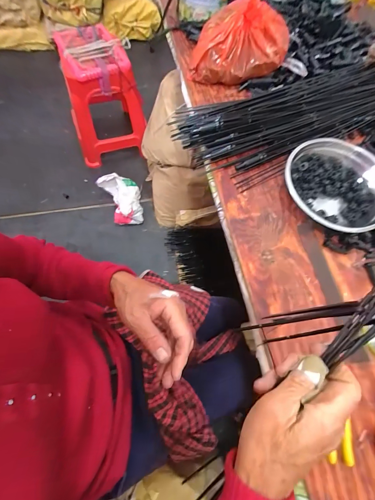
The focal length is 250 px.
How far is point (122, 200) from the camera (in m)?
1.239
